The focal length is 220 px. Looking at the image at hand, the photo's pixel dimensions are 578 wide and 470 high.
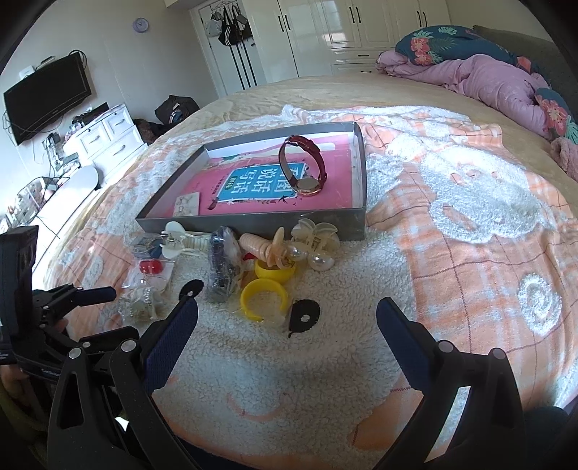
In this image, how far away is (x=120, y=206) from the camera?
41.0 centimetres

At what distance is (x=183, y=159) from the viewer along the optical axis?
0.492 m

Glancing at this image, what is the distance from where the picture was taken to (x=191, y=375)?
0.458 feet

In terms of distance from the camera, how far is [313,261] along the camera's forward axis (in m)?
0.187

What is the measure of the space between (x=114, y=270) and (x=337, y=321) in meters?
0.308

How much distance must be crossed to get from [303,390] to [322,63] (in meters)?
2.824

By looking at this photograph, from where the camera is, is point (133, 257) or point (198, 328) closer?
point (198, 328)

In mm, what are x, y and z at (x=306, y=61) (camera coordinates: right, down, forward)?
(221, -2042, 1971)

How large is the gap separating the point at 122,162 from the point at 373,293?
1.801 meters

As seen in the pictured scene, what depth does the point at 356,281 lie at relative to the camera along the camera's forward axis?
17.2 centimetres

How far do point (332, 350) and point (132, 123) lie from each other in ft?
6.484

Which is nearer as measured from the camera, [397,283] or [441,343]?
[441,343]

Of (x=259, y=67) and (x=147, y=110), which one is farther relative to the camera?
(x=259, y=67)

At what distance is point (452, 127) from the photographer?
1.003 ft

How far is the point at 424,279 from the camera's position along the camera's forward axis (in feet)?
0.485

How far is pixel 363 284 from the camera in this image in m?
0.166

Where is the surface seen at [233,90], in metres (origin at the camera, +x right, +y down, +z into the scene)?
(-0.847, -2.329, 2.881)
